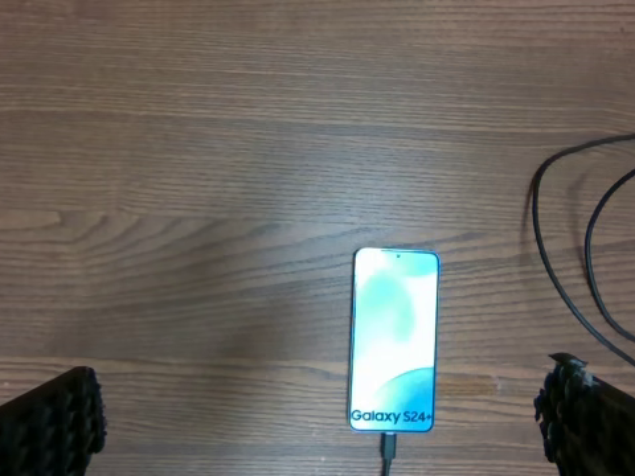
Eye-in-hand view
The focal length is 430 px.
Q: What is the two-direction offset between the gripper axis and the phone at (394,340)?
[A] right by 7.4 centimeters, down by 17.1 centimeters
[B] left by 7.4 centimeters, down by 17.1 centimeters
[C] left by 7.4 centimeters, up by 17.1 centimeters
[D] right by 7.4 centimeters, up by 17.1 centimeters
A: A
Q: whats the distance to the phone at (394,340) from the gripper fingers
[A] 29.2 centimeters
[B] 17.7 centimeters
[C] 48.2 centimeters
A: A
